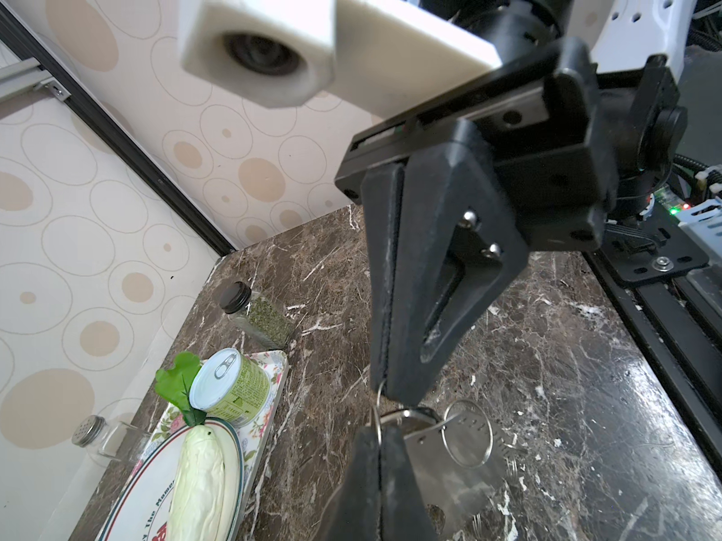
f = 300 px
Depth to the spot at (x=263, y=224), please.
Roughly 793 millimetres.
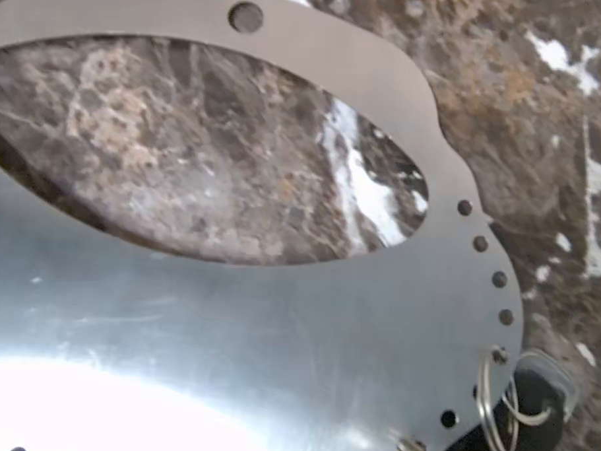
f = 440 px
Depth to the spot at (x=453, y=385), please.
Roughly 106 millimetres.
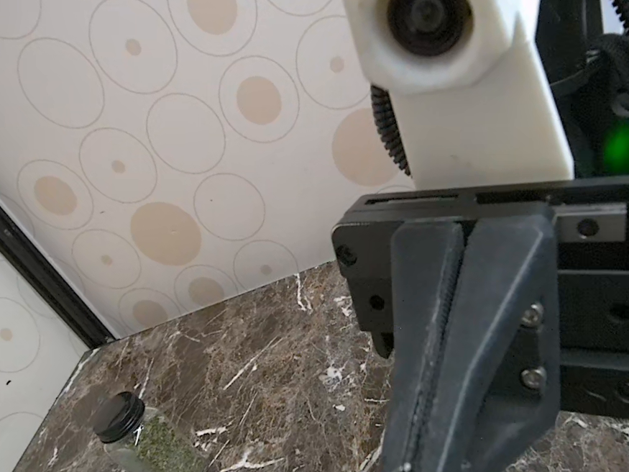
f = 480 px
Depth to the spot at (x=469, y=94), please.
Roughly 132 millimetres.
